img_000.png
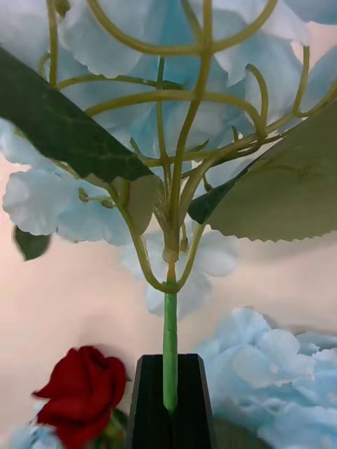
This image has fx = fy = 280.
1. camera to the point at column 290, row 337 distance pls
18.5 cm
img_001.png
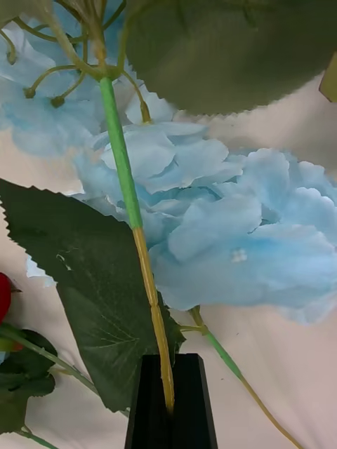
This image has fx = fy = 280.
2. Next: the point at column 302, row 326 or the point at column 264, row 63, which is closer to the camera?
the point at column 264, row 63
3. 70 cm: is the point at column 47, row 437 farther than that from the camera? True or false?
false
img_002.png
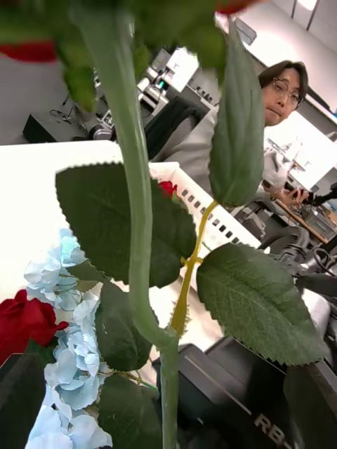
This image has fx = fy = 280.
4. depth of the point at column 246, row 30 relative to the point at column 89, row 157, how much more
410.1 cm
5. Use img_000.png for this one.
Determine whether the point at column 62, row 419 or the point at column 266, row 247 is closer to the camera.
the point at column 266, row 247
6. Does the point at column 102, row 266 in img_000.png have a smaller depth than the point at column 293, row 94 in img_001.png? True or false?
false
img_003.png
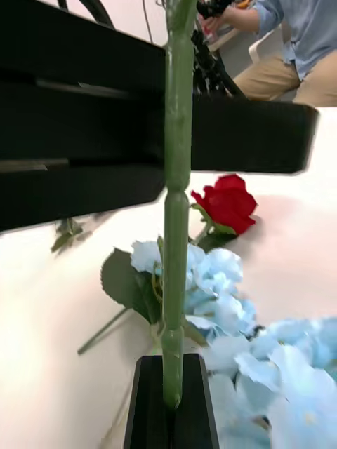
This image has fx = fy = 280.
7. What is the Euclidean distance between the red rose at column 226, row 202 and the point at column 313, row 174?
14.9 cm
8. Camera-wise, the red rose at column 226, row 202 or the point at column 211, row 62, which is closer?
the red rose at column 226, row 202
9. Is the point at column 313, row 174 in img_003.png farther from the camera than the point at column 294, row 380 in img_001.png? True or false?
true
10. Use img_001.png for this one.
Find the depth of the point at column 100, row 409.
28.9 cm
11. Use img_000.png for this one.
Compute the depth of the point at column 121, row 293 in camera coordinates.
27.8 cm
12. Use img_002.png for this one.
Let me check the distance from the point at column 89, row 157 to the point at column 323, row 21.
540.9 cm
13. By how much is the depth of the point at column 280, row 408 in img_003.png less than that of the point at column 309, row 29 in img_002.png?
458.5 cm
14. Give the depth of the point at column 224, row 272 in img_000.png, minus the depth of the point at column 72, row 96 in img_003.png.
13.4 cm
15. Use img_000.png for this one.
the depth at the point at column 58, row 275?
32.1 cm
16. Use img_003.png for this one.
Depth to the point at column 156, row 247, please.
31.8 cm
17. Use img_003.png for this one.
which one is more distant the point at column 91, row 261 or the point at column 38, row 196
the point at column 91, row 261
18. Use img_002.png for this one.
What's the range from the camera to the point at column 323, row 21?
433.0 cm
